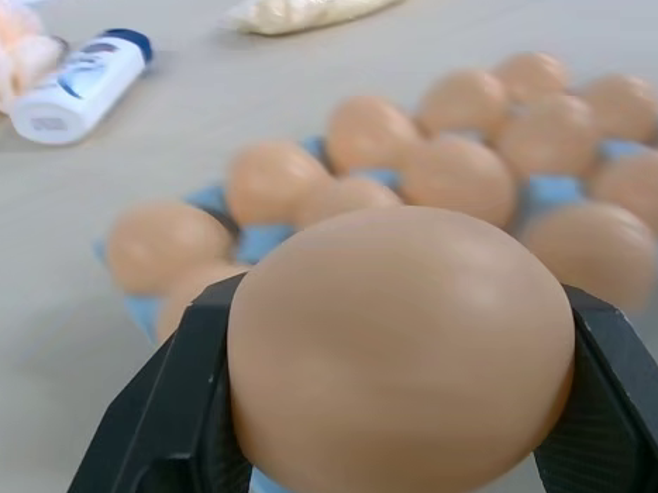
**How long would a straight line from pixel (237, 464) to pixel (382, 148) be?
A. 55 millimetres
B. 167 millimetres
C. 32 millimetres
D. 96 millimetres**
B.

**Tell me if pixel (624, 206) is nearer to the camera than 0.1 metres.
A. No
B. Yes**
A.

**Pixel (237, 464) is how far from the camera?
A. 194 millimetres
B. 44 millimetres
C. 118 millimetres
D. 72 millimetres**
D.

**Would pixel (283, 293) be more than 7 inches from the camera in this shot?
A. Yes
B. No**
B.

